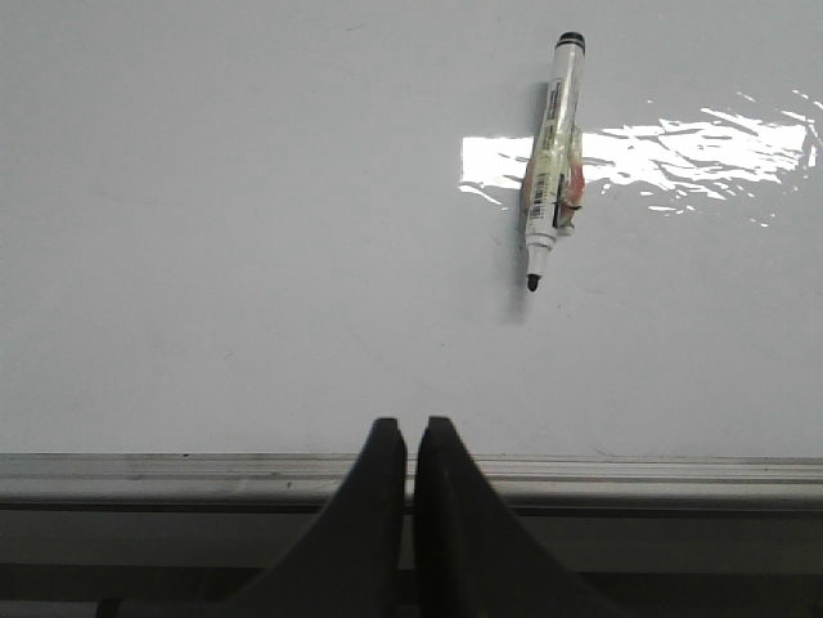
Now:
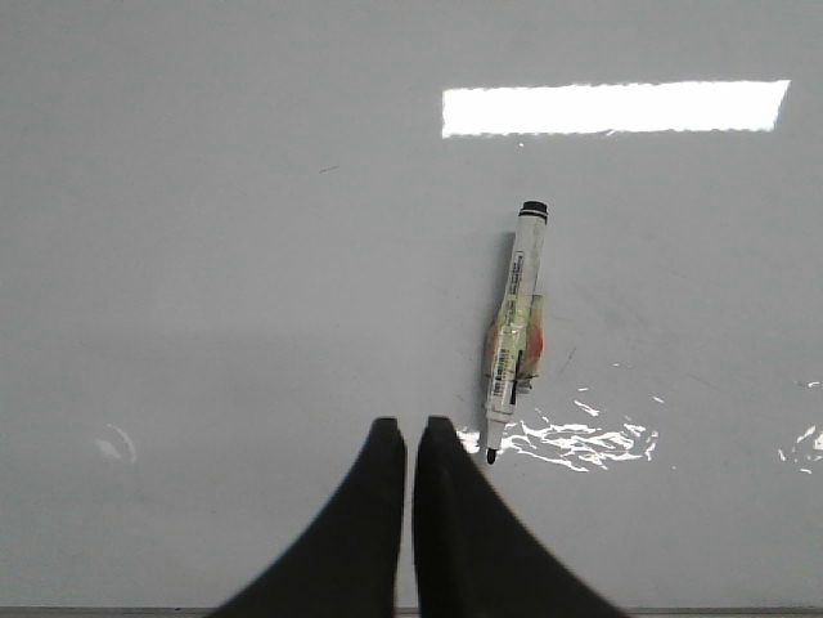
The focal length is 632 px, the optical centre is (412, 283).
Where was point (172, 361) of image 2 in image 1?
[191, 205]
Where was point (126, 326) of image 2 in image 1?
[145, 172]
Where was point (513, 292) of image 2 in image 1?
[552, 117]
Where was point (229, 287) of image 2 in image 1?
[252, 135]
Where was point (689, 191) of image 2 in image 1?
[731, 39]
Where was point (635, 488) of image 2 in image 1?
[694, 330]
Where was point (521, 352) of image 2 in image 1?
[562, 176]
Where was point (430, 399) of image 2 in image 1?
[463, 242]
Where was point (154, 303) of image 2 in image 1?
[175, 150]
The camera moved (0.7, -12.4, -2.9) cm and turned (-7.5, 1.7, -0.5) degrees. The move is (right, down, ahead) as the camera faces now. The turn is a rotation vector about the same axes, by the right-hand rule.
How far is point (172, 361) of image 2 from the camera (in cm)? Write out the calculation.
Same point in image 1: (191, 205)
Lens distortion: small
Corrected for the turn = (191, 205) rotated by (7.5, -1.7, 0.5) degrees = (165, 116)
Disparity in y = 116 - 361 = -245 px
Pixels from centre = 116 - 283 = -167 px
Depth = (focal length · move down - pixels from centre · move ahead) / disparity = (632 · (-12.4) - (-167) · (-2.9)) / (-245) = (-7836.8 - 484.3) / (-245) = -8321.1 / (-245) = 34.0 cm
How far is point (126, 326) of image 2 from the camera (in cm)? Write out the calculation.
Same point in image 1: (145, 172)
Lens distortion: small
Corrected for the turn = (145, 172) rotated by (7.5, -1.7, 0.5) degrees = (115, 80)
Disparity in y = 80 - 326 = -246 px
Pixels from centre = 80 - 283 = -203 px
Depth = (focal length · move down - pixels from centre · move ahead) / disparity = (632 · (-12.4) - (-203) · (-2.9)) / (-246) = (-7836.8 - 588.7) / (-246) = -8425.5 / (-246) = 34.2 cm
